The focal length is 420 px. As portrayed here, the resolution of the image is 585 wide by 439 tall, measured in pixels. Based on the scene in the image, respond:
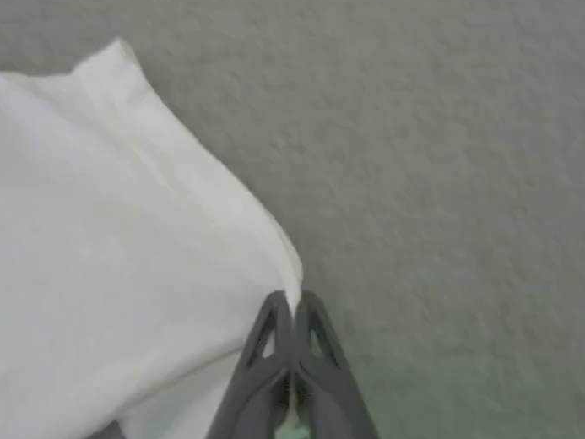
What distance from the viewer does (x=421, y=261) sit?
0.12 m

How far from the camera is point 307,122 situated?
0.14 m

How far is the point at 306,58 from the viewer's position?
14.8 cm

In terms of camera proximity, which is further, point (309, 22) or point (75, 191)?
point (309, 22)

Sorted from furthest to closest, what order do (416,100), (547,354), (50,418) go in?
(416,100) > (547,354) > (50,418)

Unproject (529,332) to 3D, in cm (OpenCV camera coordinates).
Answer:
(6.6, 3.1, 11.3)

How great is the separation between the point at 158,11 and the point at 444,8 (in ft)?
0.36

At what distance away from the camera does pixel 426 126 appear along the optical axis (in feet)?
0.46

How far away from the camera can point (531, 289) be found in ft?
0.39

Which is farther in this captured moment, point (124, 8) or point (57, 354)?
point (124, 8)

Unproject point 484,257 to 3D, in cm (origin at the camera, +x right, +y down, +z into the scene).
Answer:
(5.6, 1.1, 12.1)

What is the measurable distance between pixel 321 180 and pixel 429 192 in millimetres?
34

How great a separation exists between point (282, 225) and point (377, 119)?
1.98 inches

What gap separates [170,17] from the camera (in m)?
0.15

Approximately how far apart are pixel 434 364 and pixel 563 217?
0.07m

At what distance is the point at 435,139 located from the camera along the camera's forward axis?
0.452 ft

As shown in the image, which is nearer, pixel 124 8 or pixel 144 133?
pixel 144 133

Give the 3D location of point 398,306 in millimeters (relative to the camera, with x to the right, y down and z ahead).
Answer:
(29, 24, 113)

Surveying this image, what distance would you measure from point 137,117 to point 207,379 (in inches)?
3.04

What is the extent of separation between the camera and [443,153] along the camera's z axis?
0.445ft

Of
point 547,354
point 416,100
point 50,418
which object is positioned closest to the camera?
point 50,418

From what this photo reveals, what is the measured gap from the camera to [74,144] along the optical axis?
11.8 centimetres

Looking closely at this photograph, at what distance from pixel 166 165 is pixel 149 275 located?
3.2cm
